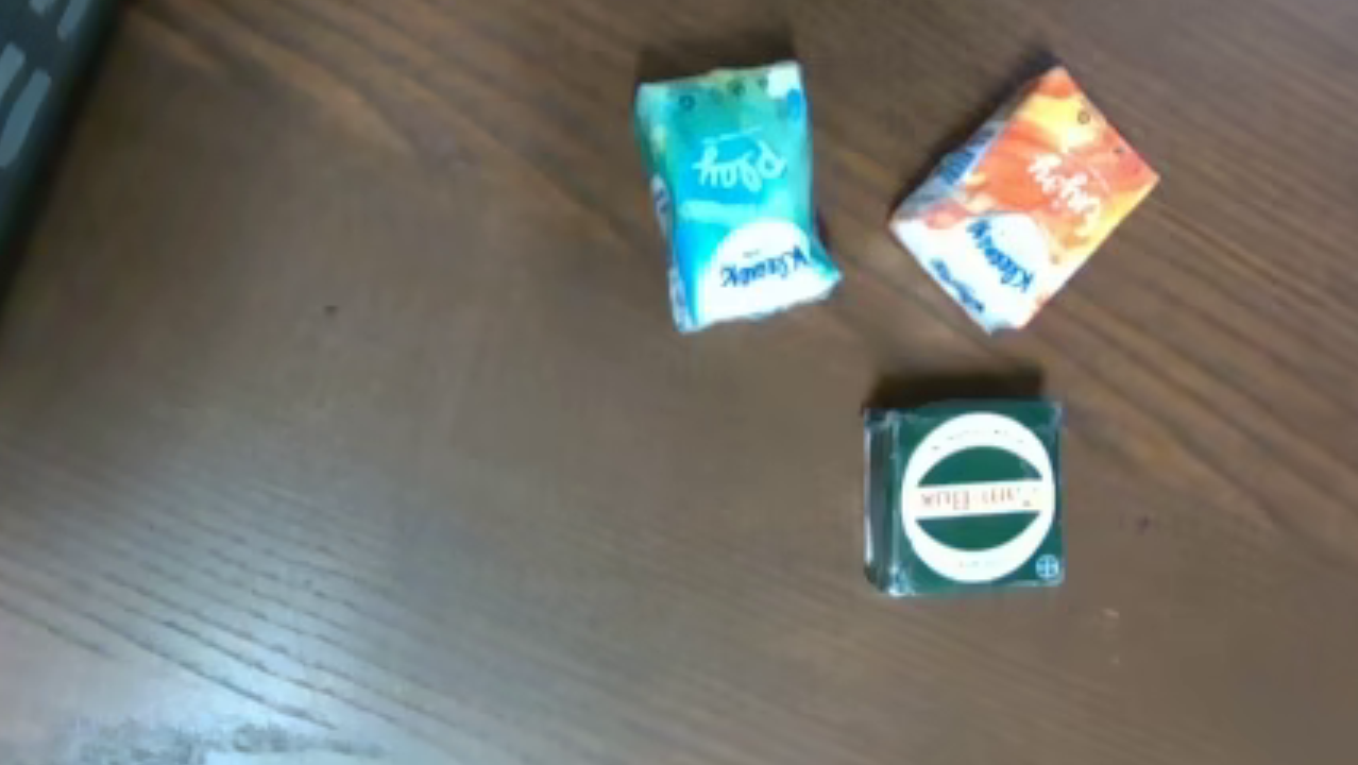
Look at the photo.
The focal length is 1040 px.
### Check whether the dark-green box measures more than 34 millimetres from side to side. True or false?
True

